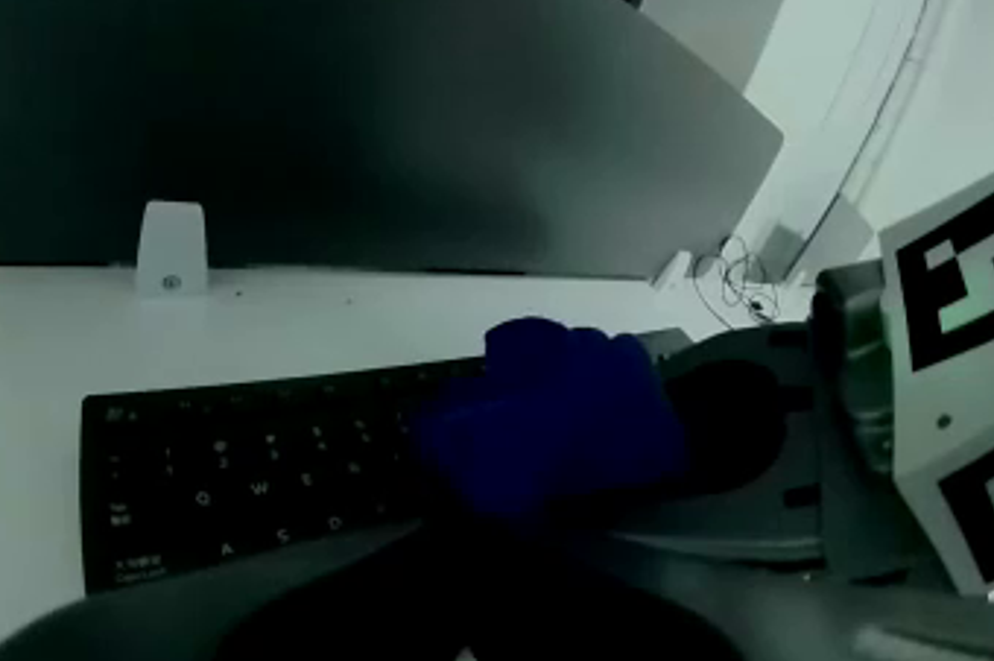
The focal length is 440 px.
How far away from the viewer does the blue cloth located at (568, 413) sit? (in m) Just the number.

0.131

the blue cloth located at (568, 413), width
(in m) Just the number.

0.082

